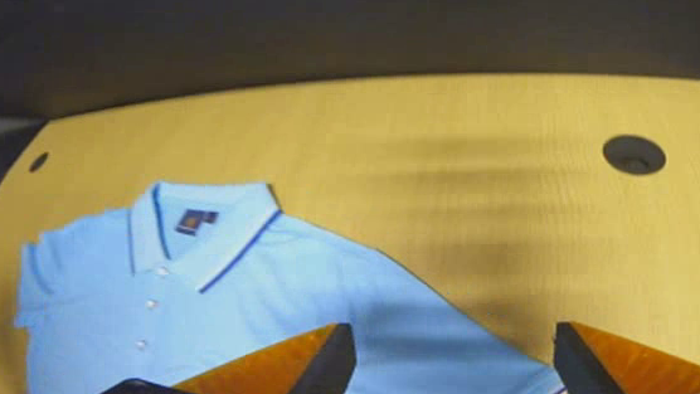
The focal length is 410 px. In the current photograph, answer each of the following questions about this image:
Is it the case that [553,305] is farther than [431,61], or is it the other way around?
[431,61]

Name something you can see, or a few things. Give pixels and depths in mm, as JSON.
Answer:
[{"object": "light blue polo shirt", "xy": [197, 290], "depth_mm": 337}, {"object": "wooden table", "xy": [460, 164], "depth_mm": 358}]

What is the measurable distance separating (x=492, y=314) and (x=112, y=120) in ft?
2.16

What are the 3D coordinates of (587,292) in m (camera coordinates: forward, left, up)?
(0.250, -0.169, -0.084)

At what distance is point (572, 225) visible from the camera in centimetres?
28.6

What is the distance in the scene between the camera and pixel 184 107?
1.800ft

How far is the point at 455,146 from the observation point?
37.4cm

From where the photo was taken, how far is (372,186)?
369mm

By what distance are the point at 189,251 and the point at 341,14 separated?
11.51 inches

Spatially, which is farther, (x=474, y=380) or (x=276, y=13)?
(x=276, y=13)

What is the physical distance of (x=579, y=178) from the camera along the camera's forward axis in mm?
311

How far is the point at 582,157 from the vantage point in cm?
32.4

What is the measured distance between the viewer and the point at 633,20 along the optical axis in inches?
11.19

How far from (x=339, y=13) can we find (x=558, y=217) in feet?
0.97

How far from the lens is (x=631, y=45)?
0.32 metres

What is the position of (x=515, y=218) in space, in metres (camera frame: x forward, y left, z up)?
(0.307, -0.134, -0.021)

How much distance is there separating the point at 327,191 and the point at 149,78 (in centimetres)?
34.3

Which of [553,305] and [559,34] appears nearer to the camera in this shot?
[553,305]
